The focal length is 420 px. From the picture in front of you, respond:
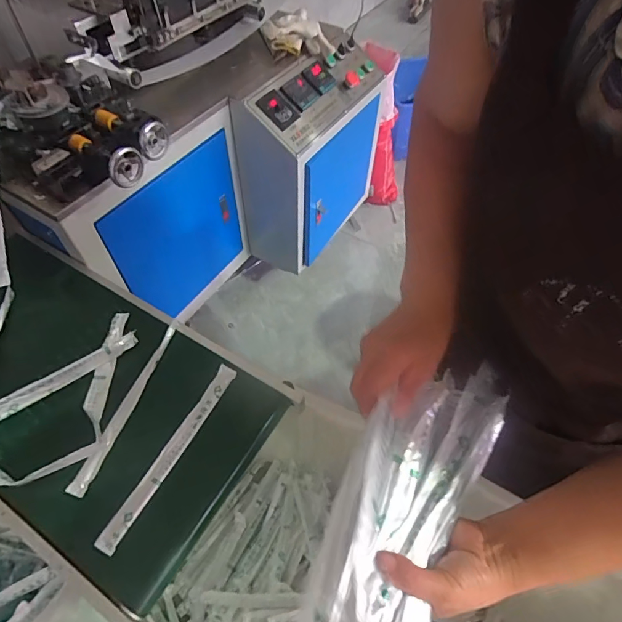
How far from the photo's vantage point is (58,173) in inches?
26.49

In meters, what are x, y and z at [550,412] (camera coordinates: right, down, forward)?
(0.239, 0.101, 0.417)

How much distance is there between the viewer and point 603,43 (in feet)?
0.571

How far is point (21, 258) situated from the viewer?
76.3 cm

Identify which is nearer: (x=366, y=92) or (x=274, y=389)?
(x=274, y=389)

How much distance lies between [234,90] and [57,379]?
0.692 metres

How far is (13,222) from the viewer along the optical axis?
78.9 cm

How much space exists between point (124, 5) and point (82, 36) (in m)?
0.105

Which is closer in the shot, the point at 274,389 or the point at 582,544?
the point at 582,544

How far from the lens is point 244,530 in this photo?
35.37 inches

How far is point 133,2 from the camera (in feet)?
2.655

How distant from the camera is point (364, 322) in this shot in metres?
1.273

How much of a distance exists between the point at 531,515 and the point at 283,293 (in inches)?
42.67

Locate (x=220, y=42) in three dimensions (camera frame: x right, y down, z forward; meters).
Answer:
(-0.219, -0.647, 1.008)

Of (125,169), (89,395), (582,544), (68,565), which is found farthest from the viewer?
(125,169)

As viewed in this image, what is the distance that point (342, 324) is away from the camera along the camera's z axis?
1277 mm

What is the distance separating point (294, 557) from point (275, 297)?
0.752 metres

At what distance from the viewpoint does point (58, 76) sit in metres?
0.717

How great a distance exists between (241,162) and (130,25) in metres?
0.345

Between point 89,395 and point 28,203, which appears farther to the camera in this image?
point 28,203

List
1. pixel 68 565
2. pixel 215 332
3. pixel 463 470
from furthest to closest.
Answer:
pixel 215 332 → pixel 68 565 → pixel 463 470

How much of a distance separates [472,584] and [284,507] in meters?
0.634

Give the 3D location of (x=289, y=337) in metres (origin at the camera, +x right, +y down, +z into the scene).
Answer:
(-0.064, 0.078, 1.252)
